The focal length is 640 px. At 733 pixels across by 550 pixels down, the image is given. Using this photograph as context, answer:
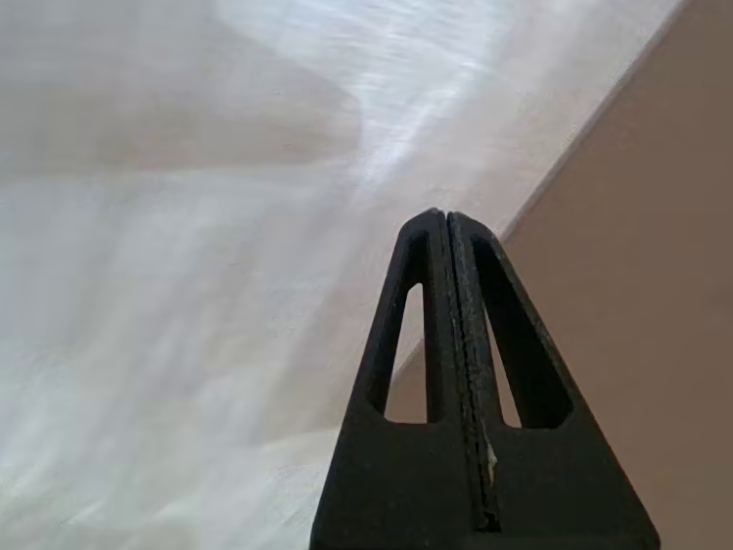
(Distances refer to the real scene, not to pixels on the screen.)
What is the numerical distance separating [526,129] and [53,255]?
105 mm

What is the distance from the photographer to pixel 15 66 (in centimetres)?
8.9

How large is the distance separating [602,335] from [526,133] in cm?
5.1

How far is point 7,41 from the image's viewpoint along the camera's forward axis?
0.09 meters

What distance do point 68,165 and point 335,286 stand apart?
0.254 feet

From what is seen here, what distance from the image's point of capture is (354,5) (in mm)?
105

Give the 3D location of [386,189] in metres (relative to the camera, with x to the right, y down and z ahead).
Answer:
(0.005, -0.020, 0.146)

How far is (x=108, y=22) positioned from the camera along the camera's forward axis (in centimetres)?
9.0

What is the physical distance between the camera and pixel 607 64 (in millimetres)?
145

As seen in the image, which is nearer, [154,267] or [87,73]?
[87,73]

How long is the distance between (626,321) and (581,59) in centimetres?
6.0

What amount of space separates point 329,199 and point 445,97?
33mm

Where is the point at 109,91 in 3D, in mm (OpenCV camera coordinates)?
(-39, -28, 98)

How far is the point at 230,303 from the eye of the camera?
6.05 inches

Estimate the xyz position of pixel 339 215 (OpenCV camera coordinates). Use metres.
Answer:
(-0.006, -0.013, 0.146)

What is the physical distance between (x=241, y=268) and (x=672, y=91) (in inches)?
3.99

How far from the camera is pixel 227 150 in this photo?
4.60 inches

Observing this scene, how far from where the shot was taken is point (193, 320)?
0.498 feet

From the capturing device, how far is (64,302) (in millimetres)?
129

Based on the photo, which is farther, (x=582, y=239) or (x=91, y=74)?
(x=582, y=239)
